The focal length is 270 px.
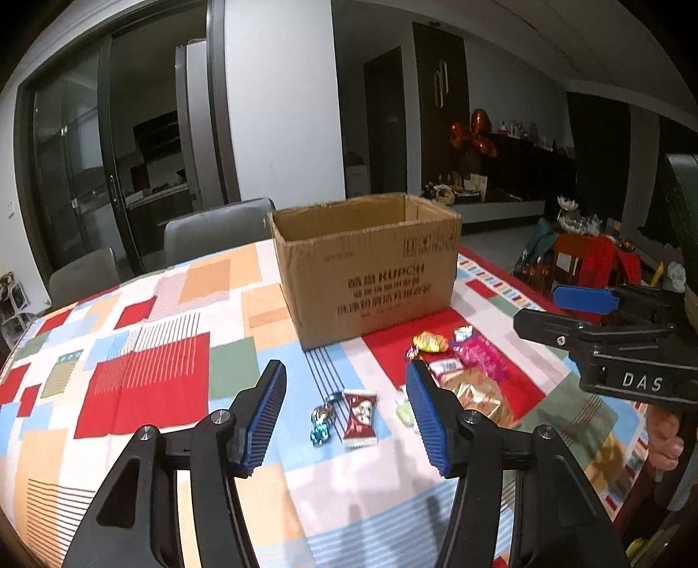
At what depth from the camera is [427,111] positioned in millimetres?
2029

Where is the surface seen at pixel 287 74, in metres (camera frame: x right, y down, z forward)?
(-0.297, -1.144, 1.005)

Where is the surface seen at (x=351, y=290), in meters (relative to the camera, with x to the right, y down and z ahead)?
(0.007, -0.008, 0.310)

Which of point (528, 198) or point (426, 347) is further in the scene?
point (528, 198)

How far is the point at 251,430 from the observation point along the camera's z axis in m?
0.075

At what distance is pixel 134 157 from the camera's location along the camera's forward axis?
2.340 meters

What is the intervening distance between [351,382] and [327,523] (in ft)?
0.528

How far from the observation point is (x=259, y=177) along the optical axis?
1.260 m

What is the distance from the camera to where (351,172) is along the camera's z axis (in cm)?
334.2

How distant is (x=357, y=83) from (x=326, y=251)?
3738 mm

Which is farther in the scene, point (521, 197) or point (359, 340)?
point (521, 197)

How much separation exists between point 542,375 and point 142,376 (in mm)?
554

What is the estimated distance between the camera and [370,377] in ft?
0.986

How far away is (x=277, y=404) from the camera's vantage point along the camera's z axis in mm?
103

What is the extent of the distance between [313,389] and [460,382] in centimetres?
16.0

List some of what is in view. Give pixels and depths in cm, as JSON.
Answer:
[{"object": "blue foil candy", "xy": [321, 421], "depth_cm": 24.0}, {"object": "open cardboard box", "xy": [371, 270], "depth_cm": 30.5}, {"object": "red packet", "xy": [360, 413], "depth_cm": 24.0}]

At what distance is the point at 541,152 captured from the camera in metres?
2.489
